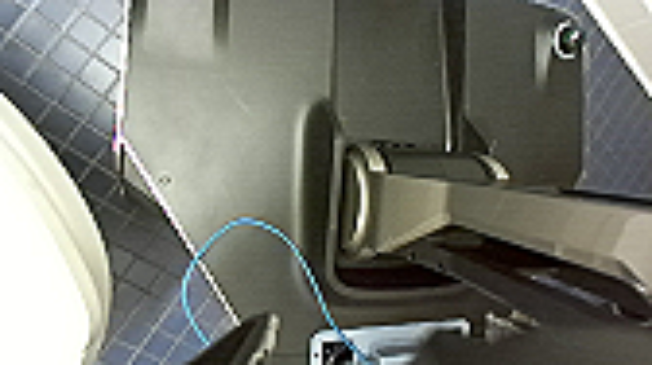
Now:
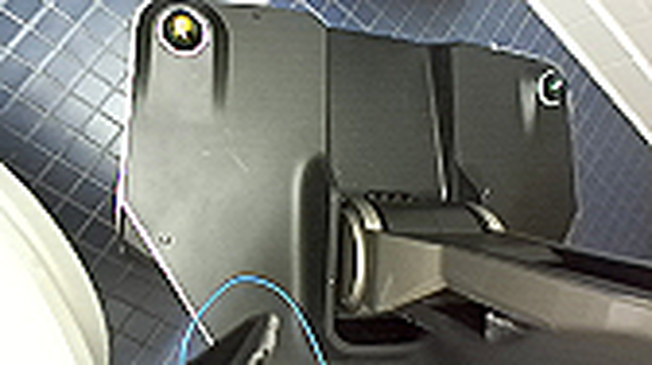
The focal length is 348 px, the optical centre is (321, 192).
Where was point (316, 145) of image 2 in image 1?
[320, 90]
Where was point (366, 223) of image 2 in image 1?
[370, 165]
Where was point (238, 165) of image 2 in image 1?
[240, 105]
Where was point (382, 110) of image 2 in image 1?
[390, 57]
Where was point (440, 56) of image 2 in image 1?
[453, 2]
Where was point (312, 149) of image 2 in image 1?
[316, 94]
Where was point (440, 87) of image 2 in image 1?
[451, 35]
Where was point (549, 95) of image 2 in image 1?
[564, 48]
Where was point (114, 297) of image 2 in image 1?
[119, 246]
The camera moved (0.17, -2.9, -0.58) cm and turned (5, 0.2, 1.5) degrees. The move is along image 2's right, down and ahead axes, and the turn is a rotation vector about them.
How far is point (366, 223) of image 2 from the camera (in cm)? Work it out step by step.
In image 1: (370, 165)
Lens distortion: small
Corrected for the turn = (370, 165) rotated by (-5, -0.2, -1.5) degrees = (368, 194)
Disparity in y = 194 − 223 = -29 px
Pixels from centre = 194 − 192 = 2 px
Depth = (focal length × move down − pixels from centre × move ahead) / disparity = (348 × (-2.9) − 2 × (-0.58)) / (-29) = (-1009.2 − (-1.16)) / (-29) = -1008.04 / (-29) = 34.8 cm
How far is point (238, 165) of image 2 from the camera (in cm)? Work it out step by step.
In image 1: (240, 105)
Lens distortion: small
Corrected for the turn = (240, 105) rotated by (-5, -0.2, -1.5) degrees = (238, 139)
Disparity in y = 139 − 165 = -26 px
Pixels from centre = 139 − 192 = -53 px
Depth = (focal length × move down − pixels from centre × move ahead) / disparity = (348 × (-2.9) − (-53) × (-0.58)) / (-26) = (-1009.2 − 30.74) / (-26) = -1039.94 / (-26) = 40.0 cm
